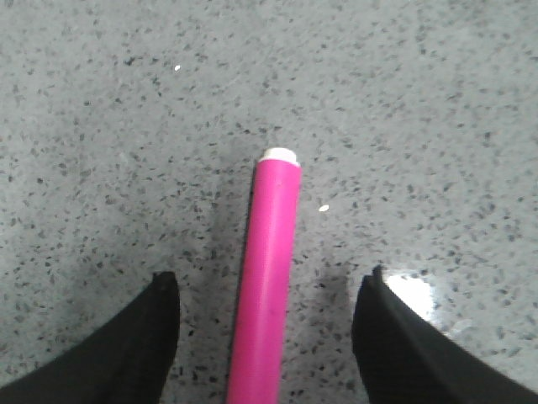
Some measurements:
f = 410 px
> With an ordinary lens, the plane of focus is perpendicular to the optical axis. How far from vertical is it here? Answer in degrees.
approximately 75°
